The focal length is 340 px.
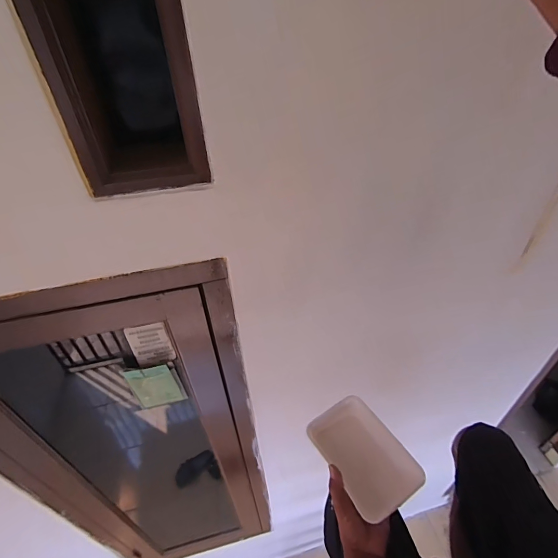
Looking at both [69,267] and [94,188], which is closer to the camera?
[94,188]

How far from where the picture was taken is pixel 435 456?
114.0 cm

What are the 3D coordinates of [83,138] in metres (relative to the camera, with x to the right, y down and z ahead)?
(-0.236, -0.169, 0.411)

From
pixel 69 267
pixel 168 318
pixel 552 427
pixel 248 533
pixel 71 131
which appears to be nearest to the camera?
pixel 71 131

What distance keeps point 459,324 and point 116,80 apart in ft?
3.583

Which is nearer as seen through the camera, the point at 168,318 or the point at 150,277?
the point at 150,277

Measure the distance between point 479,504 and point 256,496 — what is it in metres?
0.982

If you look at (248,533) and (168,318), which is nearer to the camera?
(168,318)

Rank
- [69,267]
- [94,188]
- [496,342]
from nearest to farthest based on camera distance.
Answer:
[94,188], [69,267], [496,342]

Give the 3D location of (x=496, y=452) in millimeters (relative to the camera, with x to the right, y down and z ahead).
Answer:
(385, 307, 603)

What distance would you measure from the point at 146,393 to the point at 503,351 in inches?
41.29

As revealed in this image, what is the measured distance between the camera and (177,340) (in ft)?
2.199

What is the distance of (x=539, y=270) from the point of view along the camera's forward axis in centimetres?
92.2

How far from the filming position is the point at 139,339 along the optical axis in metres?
0.658

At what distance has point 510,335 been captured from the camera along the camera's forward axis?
1.045 m

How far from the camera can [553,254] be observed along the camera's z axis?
0.884 m

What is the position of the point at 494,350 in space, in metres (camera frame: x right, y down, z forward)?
(0.679, 0.227, 1.072)

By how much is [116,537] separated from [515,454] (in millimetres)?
1429

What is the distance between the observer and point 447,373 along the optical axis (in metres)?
1.125

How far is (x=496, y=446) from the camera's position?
60.8cm

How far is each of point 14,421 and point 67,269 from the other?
45.0 centimetres

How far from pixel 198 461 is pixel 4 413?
1960 mm

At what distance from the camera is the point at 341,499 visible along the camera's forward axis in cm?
50.6
